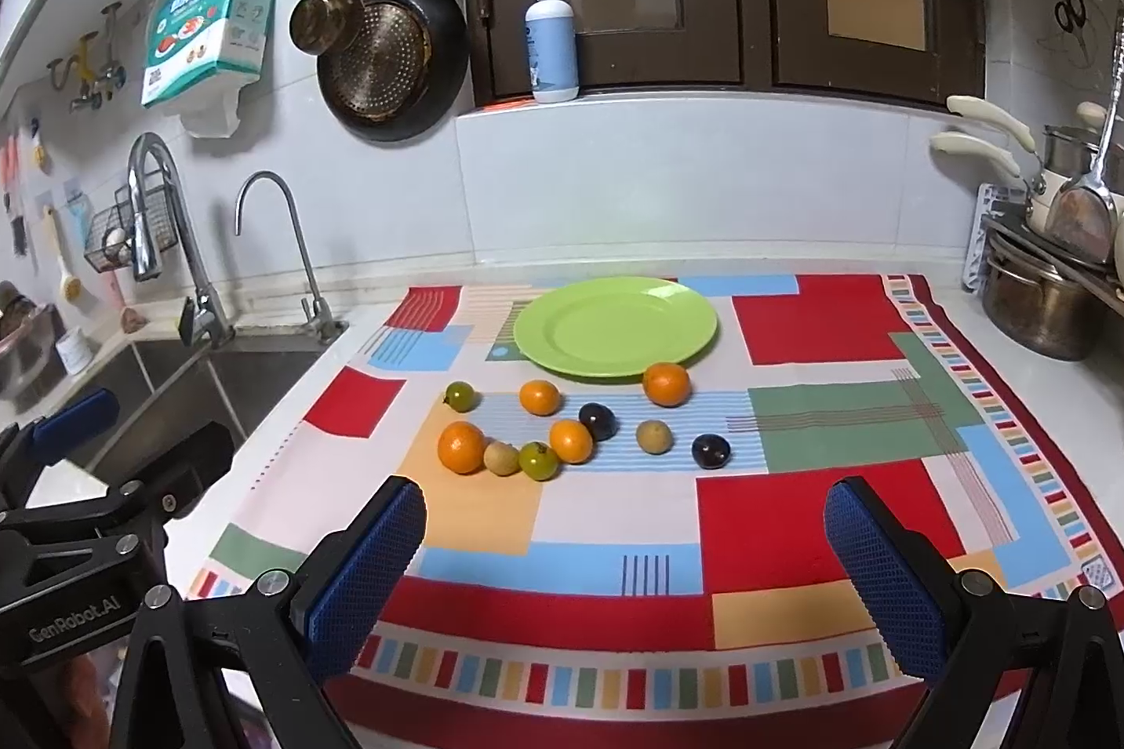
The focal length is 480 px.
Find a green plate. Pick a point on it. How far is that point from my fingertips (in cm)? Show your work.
Where the fingertips would meet: pixel (630, 467), depth ≈ 12.9 cm
Green plate: pixel (616, 327), depth ≈ 53.9 cm
Forward = object depth - fingertip depth = 53.9 - 12.9 = 41.0 cm
Right of the fingertips ≈ -1.2 cm
Down from the fingertips ≈ -4.4 cm
Total distance = √(forward² + right² + down²) = √(41.0² + (-1.2)² + (-4.4)²) = 41.3 cm
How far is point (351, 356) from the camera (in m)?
0.53
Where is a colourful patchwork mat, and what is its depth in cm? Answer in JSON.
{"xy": [808, 502], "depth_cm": 31.3}
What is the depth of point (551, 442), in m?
0.36
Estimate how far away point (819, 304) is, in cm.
56.3
